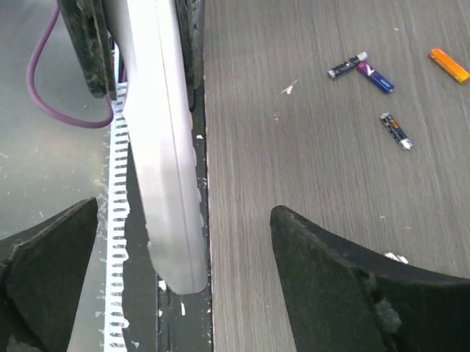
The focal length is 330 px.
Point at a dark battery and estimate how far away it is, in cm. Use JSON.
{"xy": [389, 121], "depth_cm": 32.6}
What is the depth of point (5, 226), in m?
0.455
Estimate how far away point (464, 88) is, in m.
0.319
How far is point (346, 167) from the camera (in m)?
0.338
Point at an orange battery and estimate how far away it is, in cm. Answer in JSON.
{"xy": [438, 56], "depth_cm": 32.4}
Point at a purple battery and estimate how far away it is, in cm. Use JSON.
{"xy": [365, 68], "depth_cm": 34.5}
